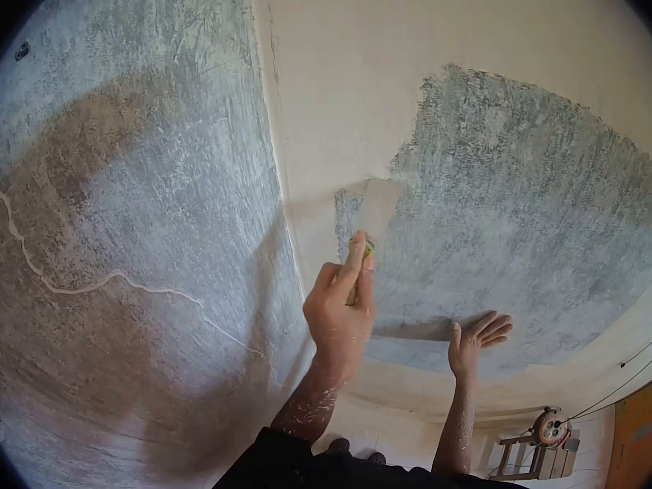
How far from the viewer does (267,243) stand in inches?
14.18

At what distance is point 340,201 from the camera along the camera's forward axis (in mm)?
336

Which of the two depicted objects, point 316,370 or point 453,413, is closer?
point 316,370

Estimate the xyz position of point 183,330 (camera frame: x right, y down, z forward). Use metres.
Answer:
(-0.156, 0.091, 0.229)

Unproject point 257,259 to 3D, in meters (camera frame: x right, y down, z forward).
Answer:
(-0.097, 0.021, 0.347)

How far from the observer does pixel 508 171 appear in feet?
0.70

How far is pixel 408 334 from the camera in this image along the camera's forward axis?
526mm

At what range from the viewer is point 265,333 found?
415 millimetres

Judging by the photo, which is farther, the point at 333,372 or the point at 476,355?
the point at 476,355

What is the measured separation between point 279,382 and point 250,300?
0.30m

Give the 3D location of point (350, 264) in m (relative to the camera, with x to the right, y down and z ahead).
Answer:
(0.027, 0.022, 0.272)

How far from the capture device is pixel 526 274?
0.935 feet

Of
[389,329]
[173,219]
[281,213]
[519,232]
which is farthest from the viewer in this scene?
[389,329]

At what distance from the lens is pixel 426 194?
281 mm

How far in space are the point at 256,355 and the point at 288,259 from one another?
0.594ft

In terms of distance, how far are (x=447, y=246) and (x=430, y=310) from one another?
0.17 m

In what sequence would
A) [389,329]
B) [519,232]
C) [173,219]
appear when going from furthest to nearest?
[389,329]
[519,232]
[173,219]

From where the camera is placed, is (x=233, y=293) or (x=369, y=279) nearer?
(x=369, y=279)

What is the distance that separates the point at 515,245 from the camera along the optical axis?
0.27 m

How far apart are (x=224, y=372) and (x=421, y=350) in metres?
0.47

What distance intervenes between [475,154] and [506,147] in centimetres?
3.7

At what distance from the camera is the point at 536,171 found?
195 millimetres

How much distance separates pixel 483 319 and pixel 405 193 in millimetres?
293
